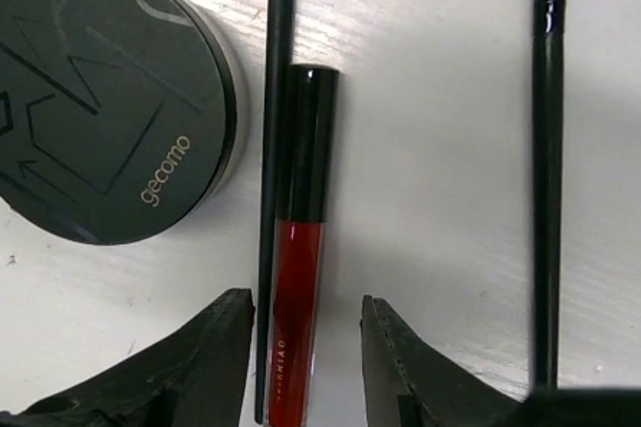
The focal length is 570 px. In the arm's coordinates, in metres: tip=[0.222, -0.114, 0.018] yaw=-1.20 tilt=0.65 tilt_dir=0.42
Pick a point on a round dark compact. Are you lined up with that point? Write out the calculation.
Round dark compact: pixel (102, 94)
Going straight down, the gripper lands at: (302, 306)
Gap right in the image ~ -0.043 m
Gap up in the image ~ 0.053 m
Image right, in the arm's axes = (cos(yaw), sin(yaw)) = (cos(-1.20), sin(-1.20)) = (0.362, -0.932)
Image up, in the arm's axes = (-sin(yaw), cos(yaw)) = (0.932, 0.362)
Move = gap right * image right + gap up * image up = -0.043 * (0.362, -0.932) + 0.053 * (0.932, 0.362) = (0.034, 0.059) m
New position = tip + move = (0.222, -0.114) + (0.034, 0.059) = (0.256, -0.055) m
Distance to move = sqrt(0.034**2 + 0.059**2) = 0.068 m
Lined up (within 0.02 m)? 0.068 >= 0.02, so no
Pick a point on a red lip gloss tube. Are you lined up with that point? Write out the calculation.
Red lip gloss tube: pixel (306, 120)
Going straight down, the gripper lands at: (302, 306)
Gap right in the image ~ 0.001 m
Gap up in the image ~ 0.048 m
Image right, in the arm's axes = (cos(yaw), sin(yaw)) = (cos(-1.20), sin(-1.20)) = (0.362, -0.932)
Image up, in the arm's axes = (-sin(yaw), cos(yaw)) = (0.932, 0.362)
Move = gap right * image right + gap up * image up = 0.001 * (0.362, -0.932) + 0.048 * (0.932, 0.362) = (0.045, 0.016) m
New position = tip + move = (0.222, -0.114) + (0.045, 0.016) = (0.267, -0.098) m
Distance to move = sqrt(0.045**2 + 0.016**2) = 0.048 m
Lined up (within 0.02 m)? 0.048 >= 0.02, so no
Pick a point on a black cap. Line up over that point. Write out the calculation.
Black cap: pixel (311, 84)
Going straight down, the gripper lands at: (302, 306)
Gap right in the image ~ 0.002 m
Gap up in the image ~ 0.056 m
Image right, in the arm's axes = (cos(yaw), sin(yaw)) = (cos(-1.20), sin(-1.20)) = (0.362, -0.932)
Image up, in the arm's axes = (-sin(yaw), cos(yaw)) = (0.932, 0.362)
Move = gap right * image right + gap up * image up = 0.002 * (0.362, -0.932) + 0.056 * (0.932, 0.362) = (0.053, 0.018) m
New position = tip + move = (0.222, -0.114) + (0.053, 0.018) = (0.275, -0.096) m
Distance to move = sqrt(0.053**2 + 0.018**2) = 0.056 m
Already lined up (within 0.02 m)? 0.056 >= 0.02, so no
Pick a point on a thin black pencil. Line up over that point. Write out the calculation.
Thin black pencil: pixel (549, 45)
Going straight down, the gripper lands at: (302, 306)
Gap right in the image ~ 0.060 m
Gap up in the image ~ 0.067 m
Image right, in the arm's axes = (cos(yaw), sin(yaw)) = (cos(-1.20), sin(-1.20)) = (0.362, -0.932)
Image up, in the arm's axes = (-sin(yaw), cos(yaw)) = (0.932, 0.362)
Move = gap right * image right + gap up * image up = 0.060 * (0.362, -0.932) + 0.067 * (0.932, 0.362) = (0.084, -0.032) m
New position = tip + move = (0.222, -0.114) + (0.084, -0.032) = (0.306, -0.146) m
Distance to move = sqrt(0.084**2 + (-0.032)**2) = 0.090 m
Already lined up (within 0.02 m)? 0.090 >= 0.02, so no
